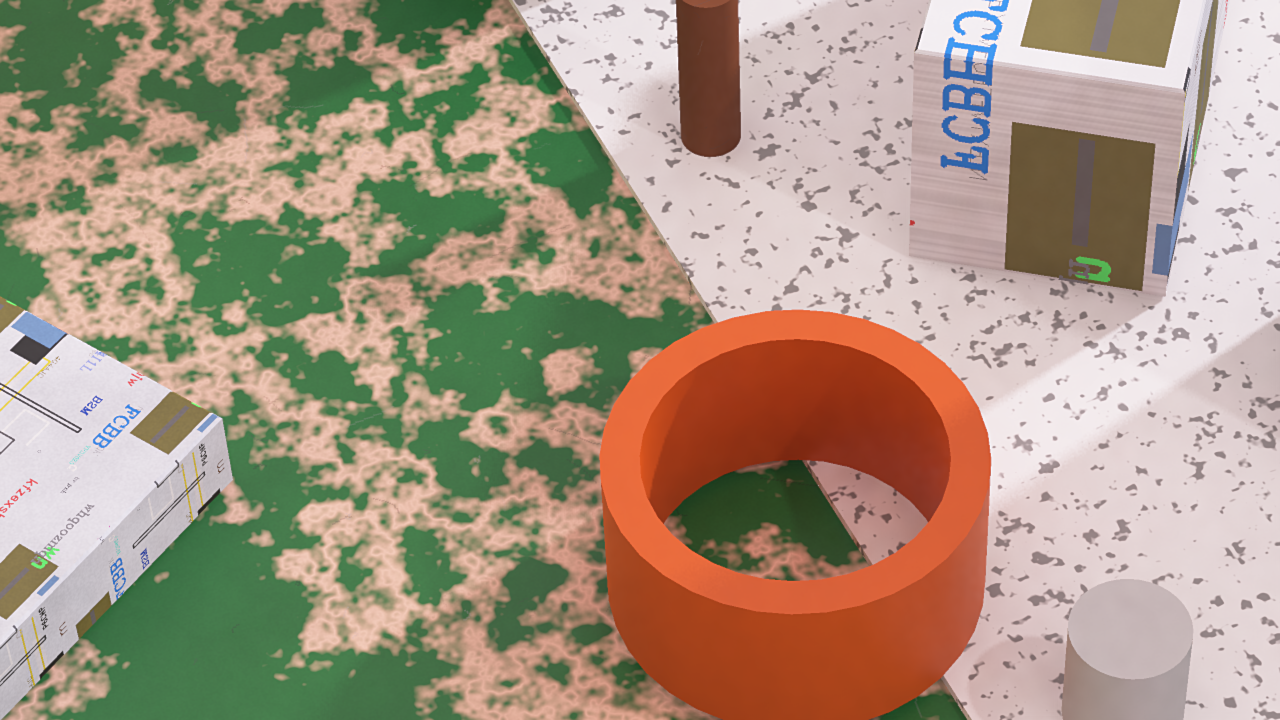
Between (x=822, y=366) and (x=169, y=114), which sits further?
(x=169, y=114)

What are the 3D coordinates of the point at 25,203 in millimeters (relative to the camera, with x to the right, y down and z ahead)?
(-170, -43, 1136)

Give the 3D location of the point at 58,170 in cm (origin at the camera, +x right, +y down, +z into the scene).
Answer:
(-16.2, -5.3, 114.4)

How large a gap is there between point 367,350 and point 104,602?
0.349 feet

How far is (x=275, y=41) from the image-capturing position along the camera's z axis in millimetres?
1174

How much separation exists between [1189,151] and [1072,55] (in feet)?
0.212

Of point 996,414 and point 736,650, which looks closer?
point 736,650

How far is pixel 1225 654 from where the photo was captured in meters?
1.020

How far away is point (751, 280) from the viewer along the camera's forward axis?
3.625 ft

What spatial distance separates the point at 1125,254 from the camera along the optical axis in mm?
1086

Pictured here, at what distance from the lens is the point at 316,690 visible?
1.025 metres

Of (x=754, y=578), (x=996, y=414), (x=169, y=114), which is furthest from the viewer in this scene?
(x=169, y=114)

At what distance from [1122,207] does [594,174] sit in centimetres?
15.3

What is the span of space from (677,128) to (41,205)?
0.177m

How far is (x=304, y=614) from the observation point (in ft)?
3.414

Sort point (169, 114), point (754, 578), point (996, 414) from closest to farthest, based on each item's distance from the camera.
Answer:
point (754, 578)
point (996, 414)
point (169, 114)

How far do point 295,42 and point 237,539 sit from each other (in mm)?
180

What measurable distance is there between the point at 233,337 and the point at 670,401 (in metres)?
0.142

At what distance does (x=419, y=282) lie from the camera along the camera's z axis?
111.2cm

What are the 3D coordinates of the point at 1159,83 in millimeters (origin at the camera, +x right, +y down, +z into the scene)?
(131, -70, 1037)

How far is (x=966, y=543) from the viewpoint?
988mm

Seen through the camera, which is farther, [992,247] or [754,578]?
[992,247]

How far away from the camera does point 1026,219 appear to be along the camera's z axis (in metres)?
1.085
